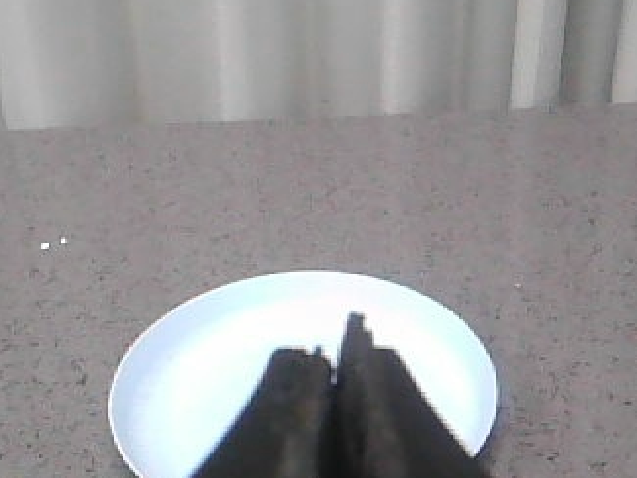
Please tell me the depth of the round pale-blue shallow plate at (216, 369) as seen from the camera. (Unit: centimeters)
About 50 centimeters

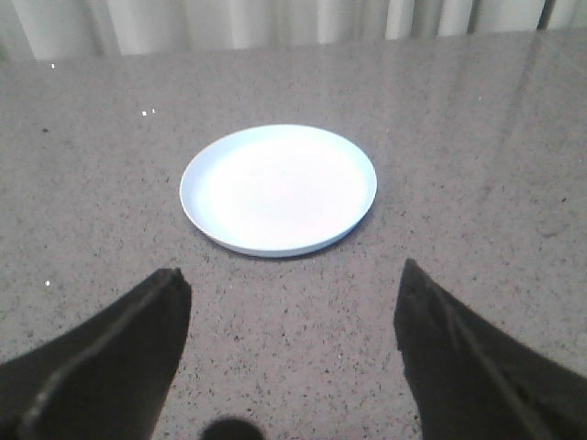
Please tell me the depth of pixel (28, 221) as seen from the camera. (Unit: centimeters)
About 42 centimeters

